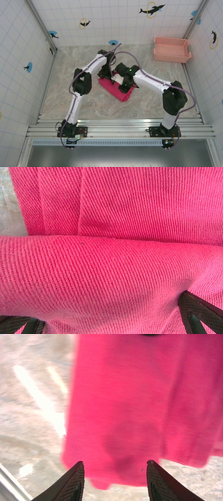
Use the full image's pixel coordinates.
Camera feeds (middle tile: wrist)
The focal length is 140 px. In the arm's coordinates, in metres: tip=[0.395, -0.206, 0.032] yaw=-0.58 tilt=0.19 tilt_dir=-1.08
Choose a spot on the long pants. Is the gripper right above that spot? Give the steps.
Long pants: at (111, 271)
Going straight down, the gripper lands at: (113, 298)
Error right in the image ≈ -0.002 m
Error up in the image ≈ 0.034 m
Image right, in the arm's axes = (cos(yaw), sin(yaw)) = (cos(-0.58), sin(-0.58)) = (0.836, -0.548)
Image up, in the arm's axes = (-sin(yaw), cos(yaw)) = (0.548, 0.836)
Move = error right * image right + error up * image up = -0.002 * (0.836, -0.548) + 0.034 * (0.548, 0.836) = (0.017, 0.030) m
Goal = tip + move = (0.395, -0.206) + (0.017, 0.030) = (0.412, -0.176) m
Length of the move = sqrt(0.017^2 + 0.030^2) = 0.034 m
Lined up (within 0.02 m)? 0.034 >= 0.02, so no
